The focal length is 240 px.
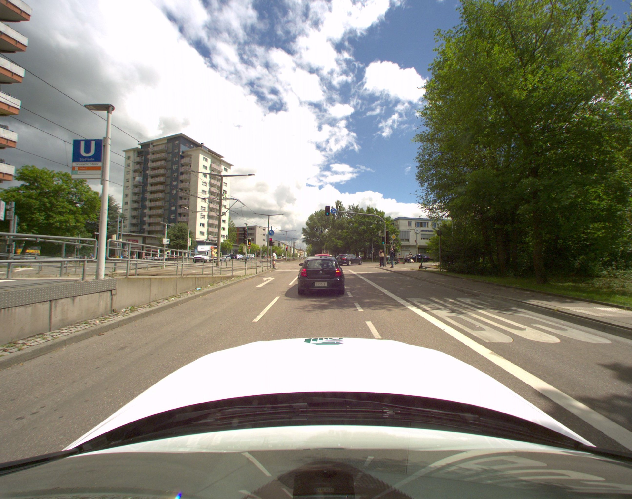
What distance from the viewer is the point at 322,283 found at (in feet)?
26.3

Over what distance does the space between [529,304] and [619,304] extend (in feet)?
6.91

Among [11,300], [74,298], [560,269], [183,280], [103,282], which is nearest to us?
[11,300]

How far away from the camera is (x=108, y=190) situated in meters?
5.42

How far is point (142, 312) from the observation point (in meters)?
5.66

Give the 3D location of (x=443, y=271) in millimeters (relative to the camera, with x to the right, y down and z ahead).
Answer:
(7913, 1480, 15239)

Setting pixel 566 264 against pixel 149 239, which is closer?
pixel 566 264

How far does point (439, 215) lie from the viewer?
18.1 meters

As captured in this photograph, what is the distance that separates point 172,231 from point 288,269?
46.3 metres

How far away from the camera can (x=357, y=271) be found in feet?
60.8

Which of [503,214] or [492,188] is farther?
[503,214]

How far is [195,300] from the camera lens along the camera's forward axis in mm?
7682

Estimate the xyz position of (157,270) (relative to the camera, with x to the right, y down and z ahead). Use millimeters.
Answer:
(-13734, 1868, 19899)

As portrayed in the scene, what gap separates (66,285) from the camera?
14.9 ft

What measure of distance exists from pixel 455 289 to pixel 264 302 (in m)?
7.63

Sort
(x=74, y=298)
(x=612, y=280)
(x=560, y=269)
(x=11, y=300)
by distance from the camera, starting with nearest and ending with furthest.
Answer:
(x=11, y=300)
(x=74, y=298)
(x=612, y=280)
(x=560, y=269)

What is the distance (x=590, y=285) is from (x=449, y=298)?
7.13 m

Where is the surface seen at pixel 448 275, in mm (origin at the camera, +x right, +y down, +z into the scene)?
(7529, 1594, 13924)

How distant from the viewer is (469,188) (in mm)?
9631

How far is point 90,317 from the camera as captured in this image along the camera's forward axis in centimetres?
501

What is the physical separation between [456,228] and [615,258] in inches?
277

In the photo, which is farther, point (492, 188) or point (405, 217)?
point (405, 217)

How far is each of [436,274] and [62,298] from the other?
15.7 metres
